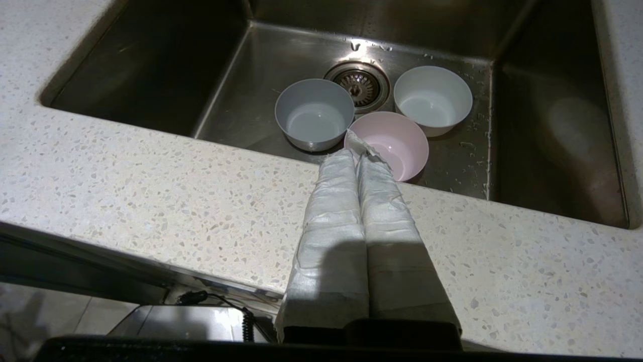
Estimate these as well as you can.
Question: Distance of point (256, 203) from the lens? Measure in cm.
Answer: Estimated at 21.8 cm.

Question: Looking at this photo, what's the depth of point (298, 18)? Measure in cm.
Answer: Estimated at 58.9 cm.

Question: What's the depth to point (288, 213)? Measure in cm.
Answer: Point (288, 213) sits about 21.4 cm away.

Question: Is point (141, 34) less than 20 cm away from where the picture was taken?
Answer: no

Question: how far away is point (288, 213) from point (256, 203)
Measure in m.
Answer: I'd say 0.023 m.

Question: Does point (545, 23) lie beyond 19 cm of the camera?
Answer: yes

